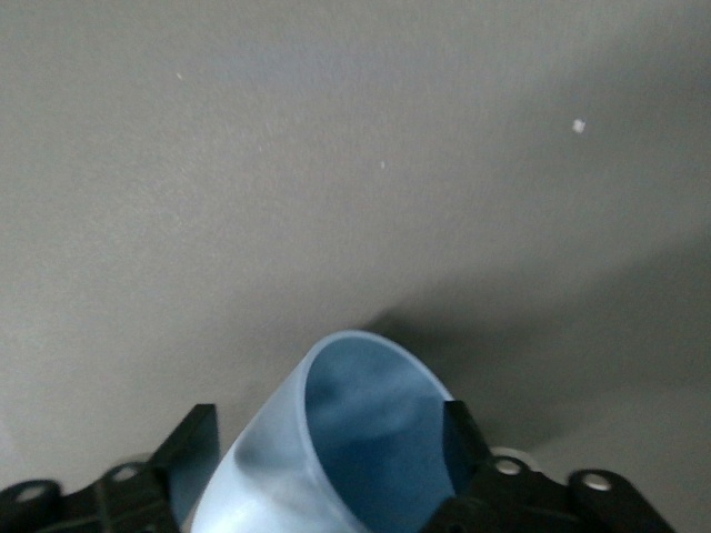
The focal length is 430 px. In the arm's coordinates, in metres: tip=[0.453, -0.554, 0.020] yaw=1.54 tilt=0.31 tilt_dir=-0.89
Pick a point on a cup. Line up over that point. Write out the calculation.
Cup: pixel (333, 445)
Where the gripper would land: (340, 416)
Offset right in the picture ≈ -0.003 m
Offset up in the picture ≈ -0.013 m
Picture right, in the arm's axes = (cos(yaw), sin(yaw)) = (cos(1.54), sin(1.54)) = (0.031, 1.000)
Picture up, in the arm's axes = (-sin(yaw), cos(yaw)) = (-1.000, 0.031)
Move = offset right × picture right + offset up × picture up = -0.003 × (0.031, 1.000) + (-0.013) × (-1.000, 0.031) = (0.013, -0.003) m
Goal = tip + move = (0.453, -0.554) + (0.013, -0.003) = (0.466, -0.557) m
Length of the move = √(0.013² + (-0.003)²) = 0.013 m
Lined up before moving (within 0.02 m)? 0.013 < 0.02, so yes
